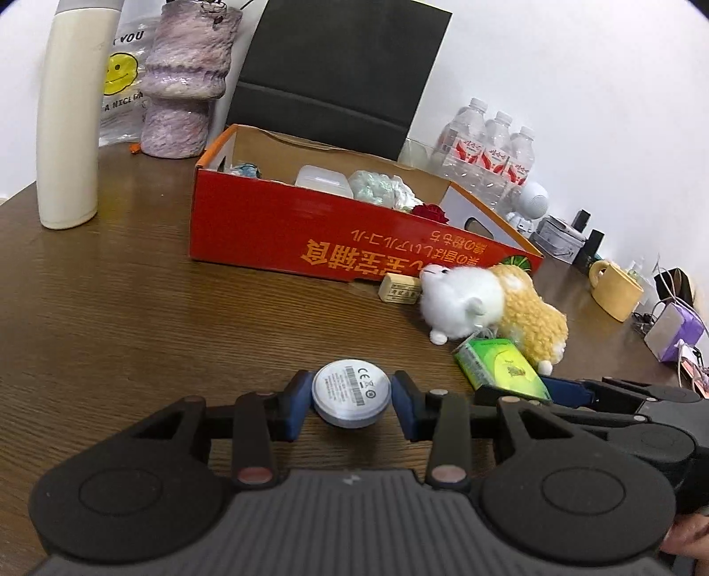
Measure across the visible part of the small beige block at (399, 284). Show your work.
True span ≈ 2.4 cm
Endpoints: (397, 303), (401, 274)
Apparent span = √((401 - 397)² + (303 - 274)²) = 29 px
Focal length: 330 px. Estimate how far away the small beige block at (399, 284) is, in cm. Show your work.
Distance = focal length · true span / apparent span = 330 · 2.4 / 29 = 27.3 cm
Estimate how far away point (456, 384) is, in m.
0.212
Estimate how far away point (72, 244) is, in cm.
19.1
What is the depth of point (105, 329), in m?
0.150
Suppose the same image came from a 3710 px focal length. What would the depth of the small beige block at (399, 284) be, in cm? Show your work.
Distance = focal length · true span / apparent span = 3710 · 2.4 / 29 = 307.0 cm
